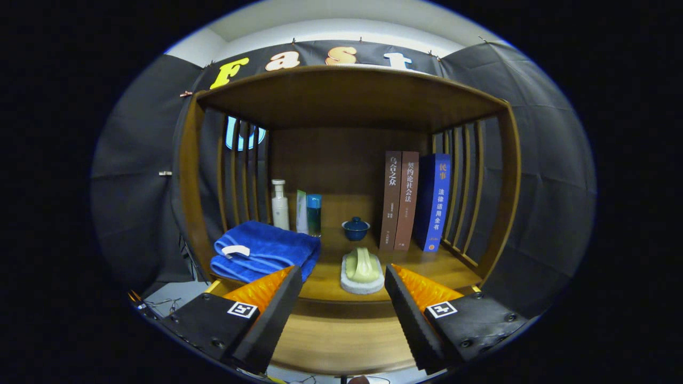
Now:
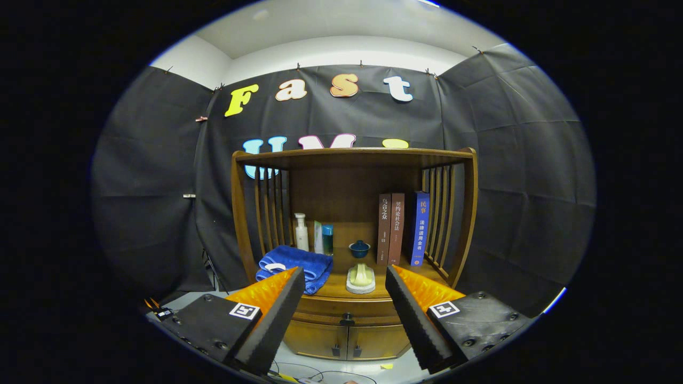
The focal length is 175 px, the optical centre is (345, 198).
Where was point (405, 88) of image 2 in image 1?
[407, 64]
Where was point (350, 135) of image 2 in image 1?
hidden
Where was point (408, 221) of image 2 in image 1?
[422, 190]
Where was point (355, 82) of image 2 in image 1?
[353, 54]
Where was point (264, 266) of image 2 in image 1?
[221, 250]
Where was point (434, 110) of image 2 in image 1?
hidden
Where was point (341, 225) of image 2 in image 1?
[333, 198]
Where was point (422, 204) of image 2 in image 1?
[442, 167]
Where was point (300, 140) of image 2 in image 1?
hidden
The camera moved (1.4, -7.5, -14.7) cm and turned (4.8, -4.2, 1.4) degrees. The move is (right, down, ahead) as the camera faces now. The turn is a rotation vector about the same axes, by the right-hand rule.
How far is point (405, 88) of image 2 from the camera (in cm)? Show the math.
In image 1: (407, 64)
Lens distortion: too large to triangulate
Depth: about 97.8 cm
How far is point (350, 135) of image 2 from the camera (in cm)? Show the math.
In image 1: hidden, so can't triangulate
Depth: about 101.8 cm
